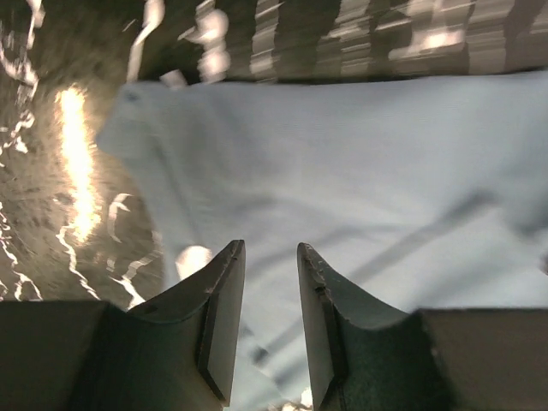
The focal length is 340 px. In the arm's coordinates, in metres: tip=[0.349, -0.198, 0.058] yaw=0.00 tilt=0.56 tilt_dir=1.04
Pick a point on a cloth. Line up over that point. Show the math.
Cloth: pixel (412, 180)
Where the gripper would land: (246, 212)
Offset right in the picture ≈ 0.109 m
Offset up in the picture ≈ 0.012 m
Picture right, in the arm's axes = (cos(yaw), sin(yaw)) = (cos(0.00), sin(0.00)) = (1.000, 0.000)
Picture up, in the arm's axes = (-sin(yaw), cos(yaw)) = (0.000, 1.000)
Move = offset right * picture right + offset up * picture up = 0.109 * (1.000, 0.000) + 0.012 * (0.000, 1.000) = (0.109, 0.012) m
Goal = tip + move = (0.349, -0.198) + (0.109, 0.012) = (0.458, -0.186) m
Distance to move = sqrt(0.109^2 + 0.012^2) = 0.110 m
Lined up to begin with (within 0.02 m)? 0.110 >= 0.02, so no
